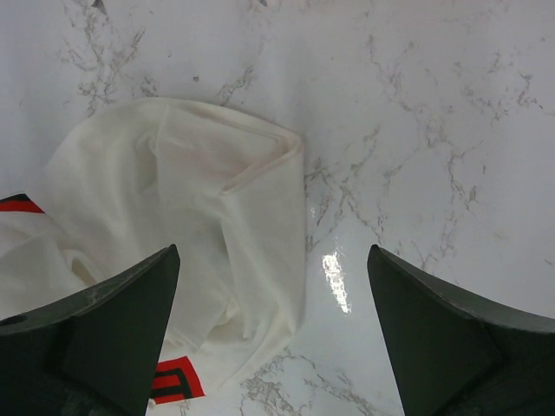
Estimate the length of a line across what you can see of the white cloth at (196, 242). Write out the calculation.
Actual span ~ 23.6 cm
Endpoints: (33, 184), (304, 282)
Apparent span = sqrt((304 - 33)**2 + (282 - 184)**2) = 288 px
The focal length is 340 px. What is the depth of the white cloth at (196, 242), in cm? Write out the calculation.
Depth = focal length * actual span / apparent span = 340 * 23.6 / 288 = 27.9 cm
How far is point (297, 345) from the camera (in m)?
0.281
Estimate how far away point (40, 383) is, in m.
0.064
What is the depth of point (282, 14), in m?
0.262
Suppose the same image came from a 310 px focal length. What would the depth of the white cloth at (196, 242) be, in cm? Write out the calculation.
Depth = focal length * actual span / apparent span = 310 * 23.6 / 288 = 25.4 cm
